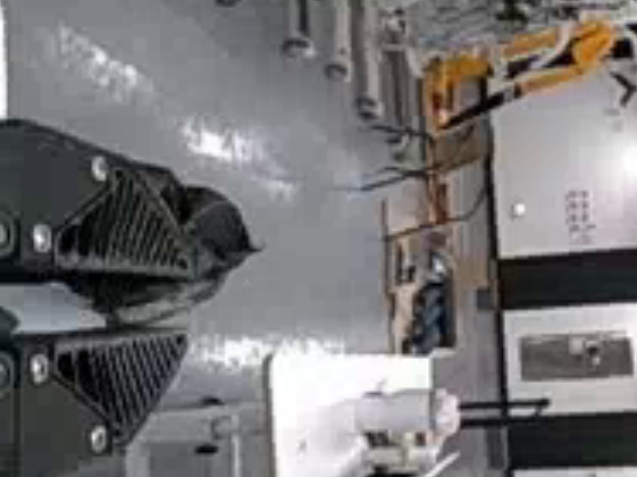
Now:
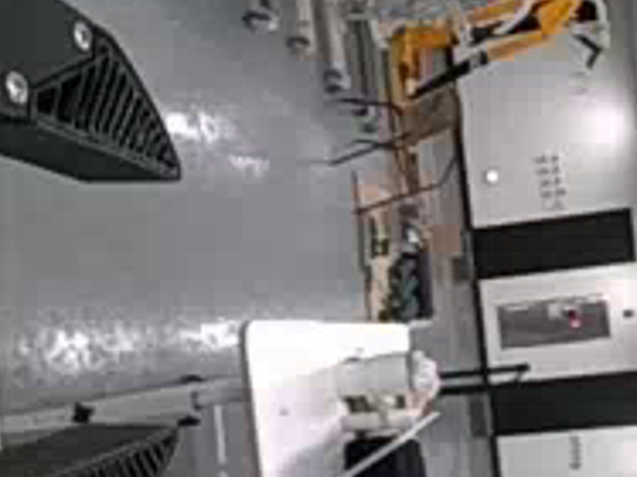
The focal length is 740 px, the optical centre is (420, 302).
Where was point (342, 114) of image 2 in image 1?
[375, 141]
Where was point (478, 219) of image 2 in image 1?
[505, 250]
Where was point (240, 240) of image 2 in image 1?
[267, 263]
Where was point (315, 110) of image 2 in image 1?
[347, 137]
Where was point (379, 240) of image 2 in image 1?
[405, 267]
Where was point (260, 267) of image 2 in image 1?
[286, 291]
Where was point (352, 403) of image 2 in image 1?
[371, 438]
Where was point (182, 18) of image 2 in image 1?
[223, 43]
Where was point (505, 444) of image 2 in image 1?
out of view
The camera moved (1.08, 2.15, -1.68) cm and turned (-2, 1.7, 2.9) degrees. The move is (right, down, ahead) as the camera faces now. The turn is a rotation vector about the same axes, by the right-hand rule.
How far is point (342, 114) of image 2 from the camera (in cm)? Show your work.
Match in image 1: (375, 141)
Lens distortion: small
Without the rotation = (375, 141) rotated by (2, -1.7, -2.9) degrees = (344, 116)
Disparity in x = 344 - 342 = 2 px, too small to triangulate
Depth by eye ≈ 453.1 cm
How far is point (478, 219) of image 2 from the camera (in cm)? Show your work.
Match in image 1: (505, 250)
Lens distortion: small
Without the rotation = (505, 250) rotated by (2, -1.7, -2.9) degrees = (480, 220)
Disparity in x = 480 - 478 = 2 px, too small to triangulate
Depth by eye ≈ 798.5 cm
